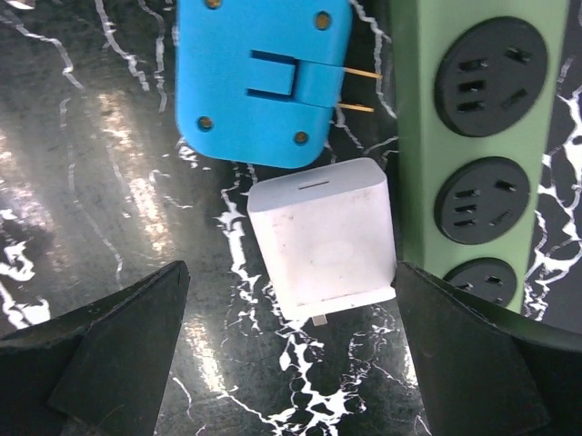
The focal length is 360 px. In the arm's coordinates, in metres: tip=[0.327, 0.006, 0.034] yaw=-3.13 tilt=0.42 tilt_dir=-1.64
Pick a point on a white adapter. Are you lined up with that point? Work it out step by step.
White adapter: at (322, 220)
Going straight down, the gripper lands at: (290, 268)
Offset right in the picture ≈ 0.012 m
Offset up in the picture ≈ 0.025 m
Picture right, in the arm's axes = (cos(yaw), sin(yaw)) = (cos(-3.13), sin(-3.13)) = (-1.000, -0.012)
Picture up, in the arm's axes = (-sin(yaw), cos(yaw)) = (0.012, -1.000)
Move = offset right × picture right + offset up × picture up = 0.012 × (-1.000, -0.012) + 0.025 × (0.012, -1.000) = (-0.012, -0.025) m
New position = tip + move = (0.327, 0.006) + (-0.012, -0.025) = (0.315, -0.019) m
Length of the move = √((-0.012)² + (-0.025)²) = 0.028 m
Lined up (within 0.02 m)? 0.028 ≥ 0.02, so no
